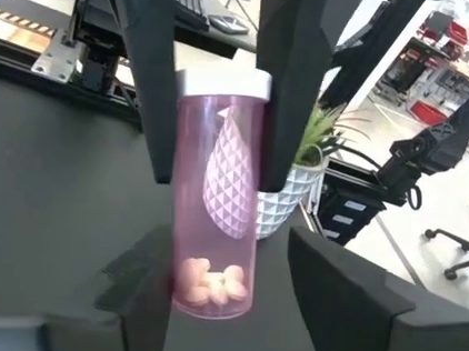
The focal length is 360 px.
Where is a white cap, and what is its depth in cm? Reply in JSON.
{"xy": [216, 79], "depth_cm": 8.1}
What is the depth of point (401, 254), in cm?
225.8
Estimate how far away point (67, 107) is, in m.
0.506
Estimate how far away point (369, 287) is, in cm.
6.7
